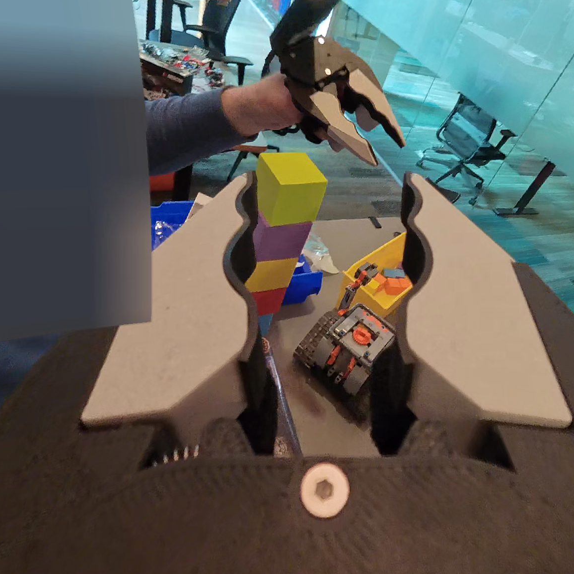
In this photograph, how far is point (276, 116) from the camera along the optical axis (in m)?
0.444

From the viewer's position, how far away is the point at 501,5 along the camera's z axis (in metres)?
2.141

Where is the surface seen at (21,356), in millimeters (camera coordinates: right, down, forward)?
(-228, 52, 397)

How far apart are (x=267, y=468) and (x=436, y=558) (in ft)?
0.071

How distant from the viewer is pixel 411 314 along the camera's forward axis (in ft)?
0.256

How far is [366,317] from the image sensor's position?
0.668 meters

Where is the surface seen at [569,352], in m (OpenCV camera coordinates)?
(0.051, 0.011, 0.070)

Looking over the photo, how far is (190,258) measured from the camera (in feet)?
0.311

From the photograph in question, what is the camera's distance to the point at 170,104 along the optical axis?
1.645 ft

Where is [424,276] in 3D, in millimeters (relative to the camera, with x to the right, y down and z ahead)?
(31, -3, 89)

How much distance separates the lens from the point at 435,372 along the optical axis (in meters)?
0.070

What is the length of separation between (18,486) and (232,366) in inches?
1.20

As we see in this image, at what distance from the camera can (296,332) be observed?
30.04 inches

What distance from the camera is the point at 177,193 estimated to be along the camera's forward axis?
6.796 ft
